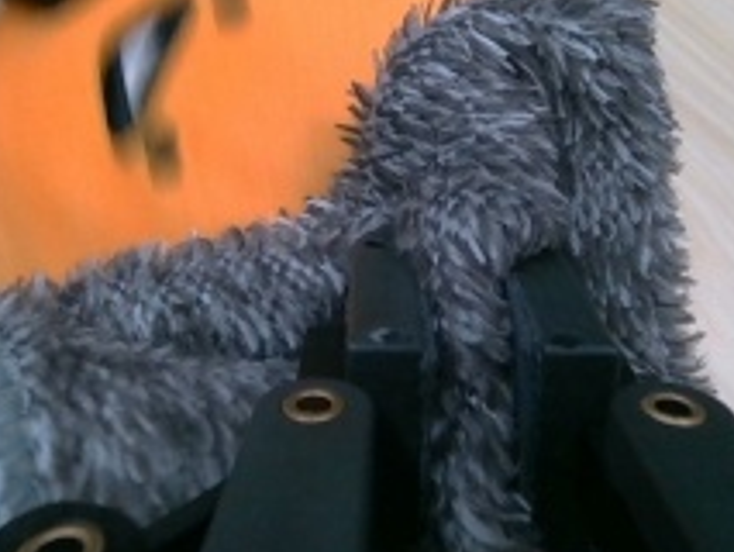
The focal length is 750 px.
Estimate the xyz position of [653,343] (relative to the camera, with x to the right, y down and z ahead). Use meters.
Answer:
(0.036, 0.008, 0.094)

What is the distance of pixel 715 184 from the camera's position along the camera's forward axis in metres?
0.21

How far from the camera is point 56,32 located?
0.462ft

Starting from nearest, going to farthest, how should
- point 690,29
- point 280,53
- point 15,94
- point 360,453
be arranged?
point 360,453 → point 280,53 → point 15,94 → point 690,29

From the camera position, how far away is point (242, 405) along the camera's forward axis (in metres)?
0.09

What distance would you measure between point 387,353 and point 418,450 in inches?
0.42

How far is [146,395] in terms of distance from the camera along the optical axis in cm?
9.1

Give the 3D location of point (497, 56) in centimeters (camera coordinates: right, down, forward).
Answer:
(1.7, -2.8, 9.3)

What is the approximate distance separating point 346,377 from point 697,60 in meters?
0.22

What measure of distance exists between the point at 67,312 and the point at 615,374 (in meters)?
0.07

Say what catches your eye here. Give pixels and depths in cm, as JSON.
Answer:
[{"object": "grey furry fabric", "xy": [504, 163], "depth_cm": 9.1}]

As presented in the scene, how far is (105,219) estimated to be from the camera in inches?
4.79

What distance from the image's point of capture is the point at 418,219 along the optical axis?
91 mm

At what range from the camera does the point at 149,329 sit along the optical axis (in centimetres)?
9.7

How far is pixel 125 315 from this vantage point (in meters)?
0.10

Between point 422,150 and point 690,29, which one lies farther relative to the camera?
point 690,29

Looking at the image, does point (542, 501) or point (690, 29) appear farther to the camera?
point (690, 29)
